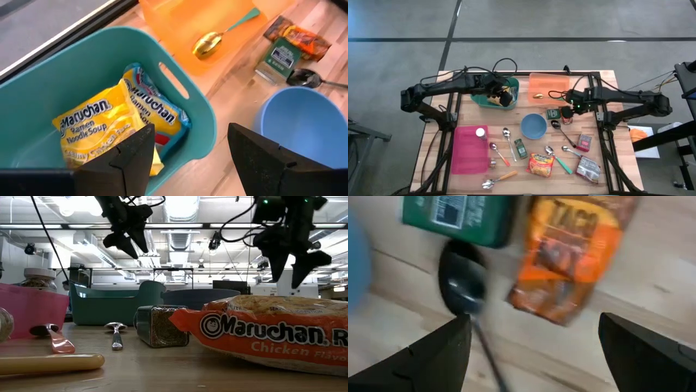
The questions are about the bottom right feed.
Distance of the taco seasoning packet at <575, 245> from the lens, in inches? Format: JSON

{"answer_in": 7.0}

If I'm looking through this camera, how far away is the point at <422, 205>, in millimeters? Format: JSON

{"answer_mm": 180}

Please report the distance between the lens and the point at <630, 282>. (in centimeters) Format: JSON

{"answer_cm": 19.7}

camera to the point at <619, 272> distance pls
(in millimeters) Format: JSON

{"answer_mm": 196}

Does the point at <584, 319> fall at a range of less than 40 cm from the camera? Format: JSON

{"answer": true}

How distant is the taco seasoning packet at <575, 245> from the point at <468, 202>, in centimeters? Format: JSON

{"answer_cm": 8.1}

